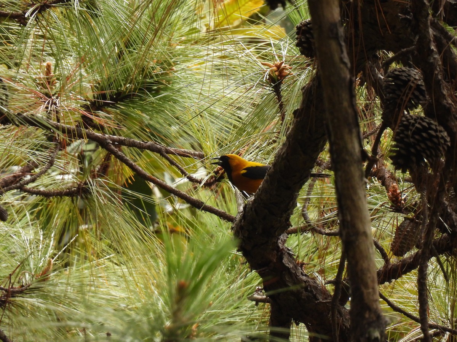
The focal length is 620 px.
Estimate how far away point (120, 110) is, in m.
1.266
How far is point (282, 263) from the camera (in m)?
0.977
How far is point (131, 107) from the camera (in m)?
1.256
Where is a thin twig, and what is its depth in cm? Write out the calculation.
Position in the image: (99, 137)
Edges: (8, 117), (203, 157)
Apparent size = √((203 - 8)² + (157 - 117)²) = 199 px
Actual size ≈ 36.0 cm
Distance from the camera = focal length · actual size / apparent size = 620 · 36.0 / 199 = 112.2 cm
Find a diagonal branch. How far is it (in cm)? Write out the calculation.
Position in the image: (162, 184)
Edges: (98, 141), (233, 221)
Apparent size = √((233 - 98)² + (221 - 141)²) = 157 px
Actual size ≈ 27.9 cm
Distance from the camera = focal length · actual size / apparent size = 620 · 27.9 / 157 = 110.2 cm
